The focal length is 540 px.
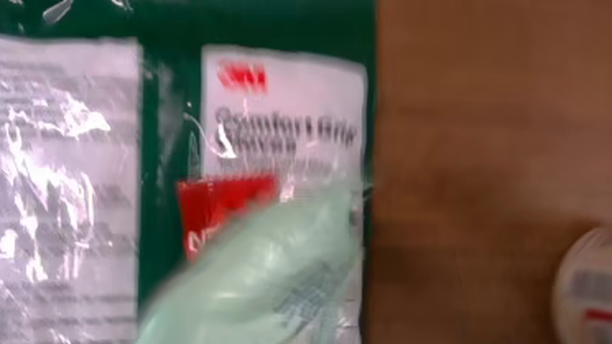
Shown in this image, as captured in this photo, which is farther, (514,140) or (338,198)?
(514,140)

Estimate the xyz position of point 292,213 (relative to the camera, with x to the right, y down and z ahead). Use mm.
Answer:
(-4, 14, 180)

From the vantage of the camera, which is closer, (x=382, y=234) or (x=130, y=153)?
(x=130, y=153)

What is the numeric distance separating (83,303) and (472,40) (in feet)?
0.58

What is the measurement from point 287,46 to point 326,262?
8.0 cm

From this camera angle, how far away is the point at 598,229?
21.3 cm

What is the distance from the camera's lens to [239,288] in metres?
0.17

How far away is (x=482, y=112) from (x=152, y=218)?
0.446ft

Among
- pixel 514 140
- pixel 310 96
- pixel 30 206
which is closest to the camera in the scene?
pixel 30 206

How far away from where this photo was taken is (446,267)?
0.21 metres

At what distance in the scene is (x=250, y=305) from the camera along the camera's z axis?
16.5 centimetres

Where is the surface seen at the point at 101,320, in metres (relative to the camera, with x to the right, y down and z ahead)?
(-0.065, 0.047, 0.172)

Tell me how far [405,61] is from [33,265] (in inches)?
5.95

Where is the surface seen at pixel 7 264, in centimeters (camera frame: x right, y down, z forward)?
(-9.1, 2.9, 17.0)

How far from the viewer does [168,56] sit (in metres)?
0.19

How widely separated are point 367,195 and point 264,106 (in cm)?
5.2

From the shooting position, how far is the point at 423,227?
0.683ft

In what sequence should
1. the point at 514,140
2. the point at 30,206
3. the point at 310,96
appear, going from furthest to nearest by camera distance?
1. the point at 514,140
2. the point at 310,96
3. the point at 30,206

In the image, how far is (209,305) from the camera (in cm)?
16.3

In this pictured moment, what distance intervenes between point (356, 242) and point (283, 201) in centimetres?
3.1

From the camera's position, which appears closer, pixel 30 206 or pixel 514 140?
pixel 30 206

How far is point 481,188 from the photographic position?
0.705 feet

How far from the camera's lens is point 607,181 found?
22.5 centimetres
